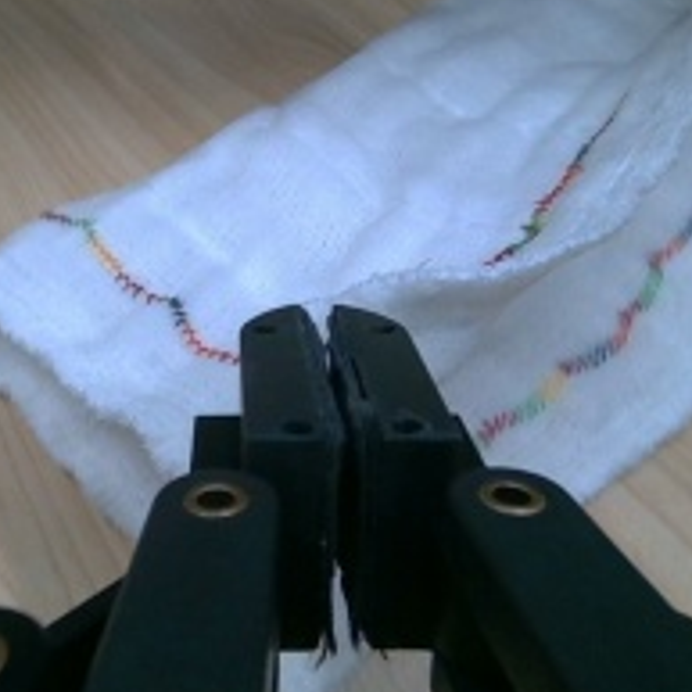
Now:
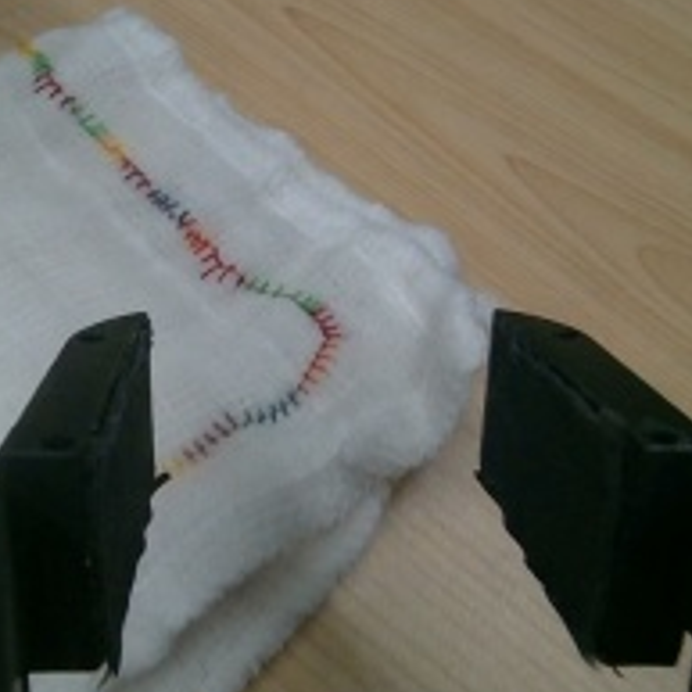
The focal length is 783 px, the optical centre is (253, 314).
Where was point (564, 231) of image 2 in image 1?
out of view
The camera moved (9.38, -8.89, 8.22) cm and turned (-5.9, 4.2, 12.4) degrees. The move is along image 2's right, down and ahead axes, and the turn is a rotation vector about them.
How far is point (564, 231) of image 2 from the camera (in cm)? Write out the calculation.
Match in image 1: out of view, so can't triangulate
Depth ≈ 18.9 cm
